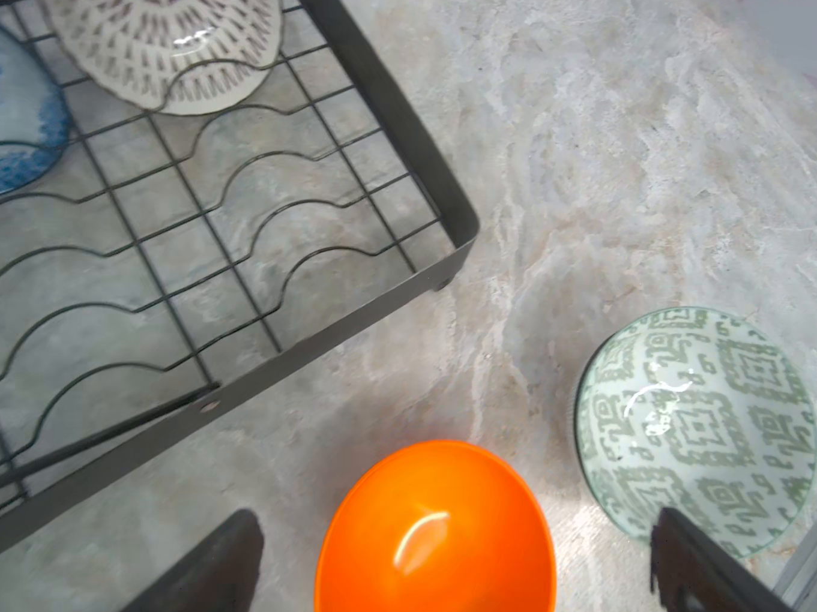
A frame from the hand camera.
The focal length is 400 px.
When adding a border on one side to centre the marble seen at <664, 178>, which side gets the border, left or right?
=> right
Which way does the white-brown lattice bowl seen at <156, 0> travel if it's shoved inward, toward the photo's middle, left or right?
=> right
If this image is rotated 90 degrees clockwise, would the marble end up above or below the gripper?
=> below
